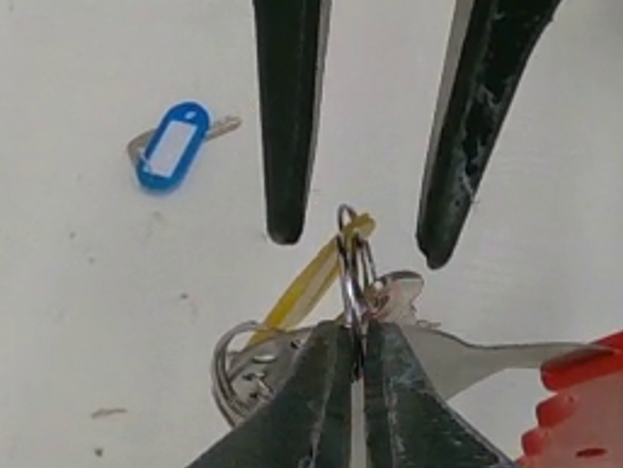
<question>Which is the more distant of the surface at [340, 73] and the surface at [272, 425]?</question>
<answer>the surface at [340, 73]</answer>
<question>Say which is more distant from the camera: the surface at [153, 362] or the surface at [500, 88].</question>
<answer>the surface at [153, 362]</answer>
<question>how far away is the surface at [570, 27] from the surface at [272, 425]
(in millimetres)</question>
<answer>381 mm</answer>
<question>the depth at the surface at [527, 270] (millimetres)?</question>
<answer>391 mm</answer>
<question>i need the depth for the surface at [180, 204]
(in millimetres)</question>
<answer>431 mm</answer>
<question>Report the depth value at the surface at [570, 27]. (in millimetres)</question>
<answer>441 mm</answer>
